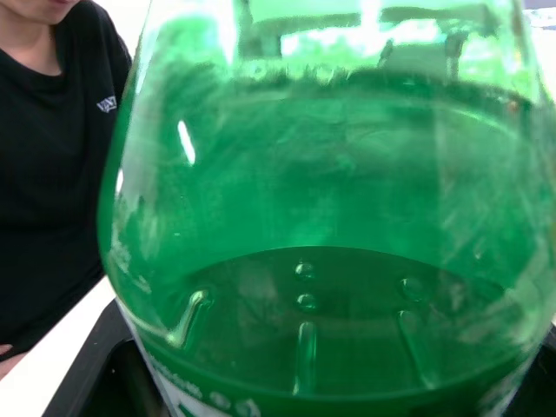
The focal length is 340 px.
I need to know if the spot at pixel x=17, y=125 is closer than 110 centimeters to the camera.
yes
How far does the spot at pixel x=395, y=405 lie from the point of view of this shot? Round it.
~7 centimeters
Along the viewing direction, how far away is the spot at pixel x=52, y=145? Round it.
~58 centimeters
